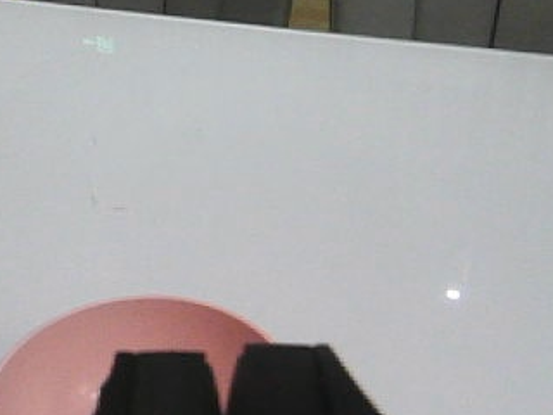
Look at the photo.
Q1. camera to the surface at <329, 379> distance pls
[cm] No need to be exact.
A1. 11 centimetres

Q2. camera to the surface at <237, 377> distance pls
[cm] No need to be exact.
A2. 11 centimetres

Q3. camera to the surface at <209, 49> distance pls
[cm] No need to be exact.
A3. 86 centimetres

Q4. camera to the surface at <170, 206> distance pls
[cm] No need to be exact.
A4. 60 centimetres

Q5. camera to the surface at <23, 412> distance pls
[cm] No need to be exact.
A5. 38 centimetres

Q6. camera to the surface at <137, 388> distance pls
[cm] No need to be exact.
A6. 10 centimetres

Q7. What distance is there between the surface at <209, 49> and the surface at <329, 379> (cm)? No need to be exact.
A7. 78 centimetres

